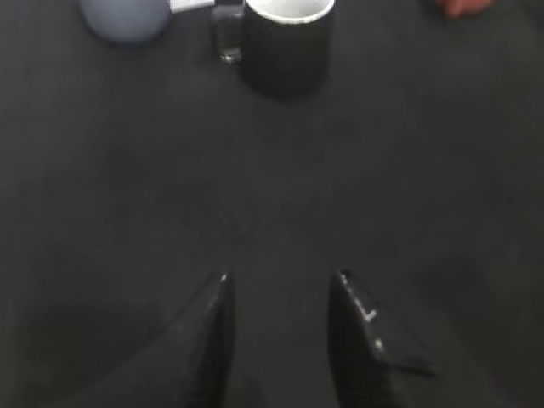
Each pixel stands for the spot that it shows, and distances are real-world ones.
Question: How far apart, point to point, are the spot at pixel column 413, row 141 and the spot at pixel column 315, row 285?
Answer: 17.4 centimetres

Question: What's the depth to the spot at pixel column 45, row 22?
Answer: 47.0 centimetres

Question: Work out how far the spot at pixel column 235, row 77 is from the camera's viewpoint.
Answer: 43.2 centimetres

